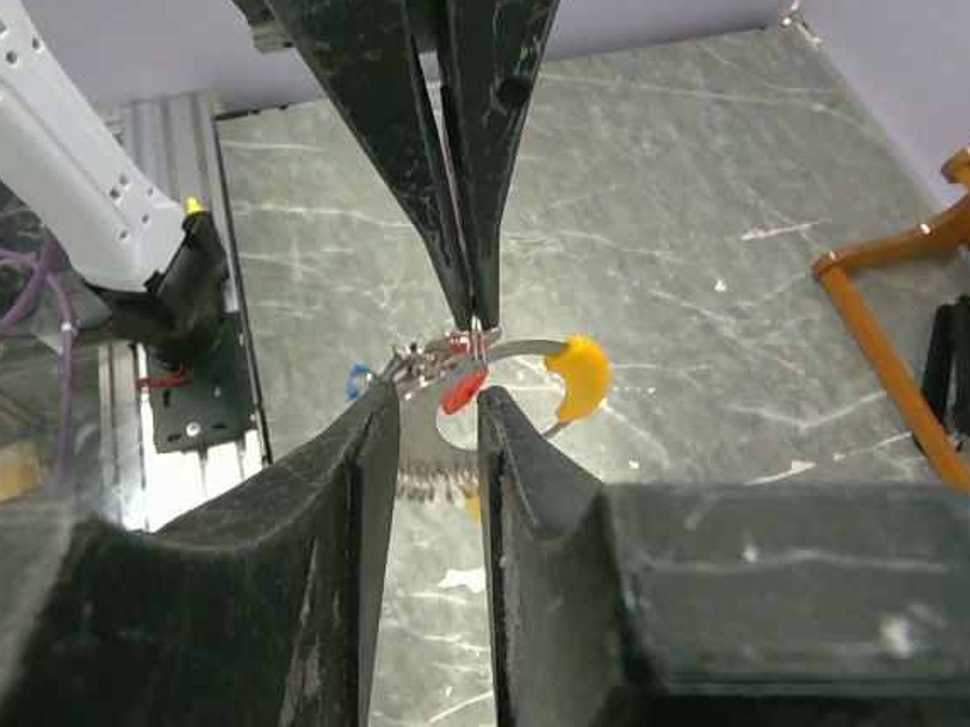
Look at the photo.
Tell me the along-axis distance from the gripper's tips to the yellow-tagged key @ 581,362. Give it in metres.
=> Still 0.053 m.
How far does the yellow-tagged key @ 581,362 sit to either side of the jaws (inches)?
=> I'd say 1.7 in right.
